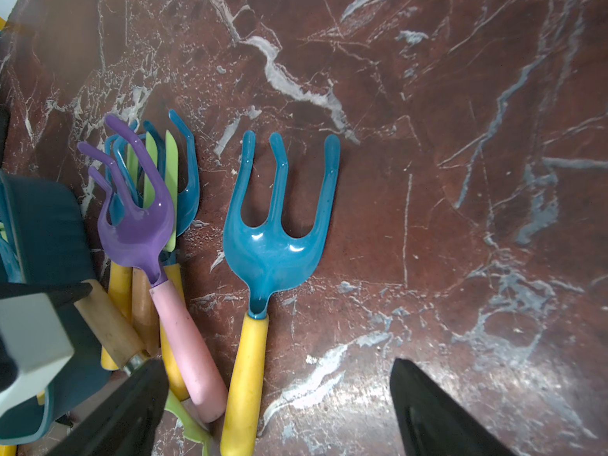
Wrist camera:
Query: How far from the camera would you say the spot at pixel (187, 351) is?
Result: about 0.189 m
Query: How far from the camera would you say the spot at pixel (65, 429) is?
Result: about 0.307 m
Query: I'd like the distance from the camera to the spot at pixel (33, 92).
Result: about 0.307 m
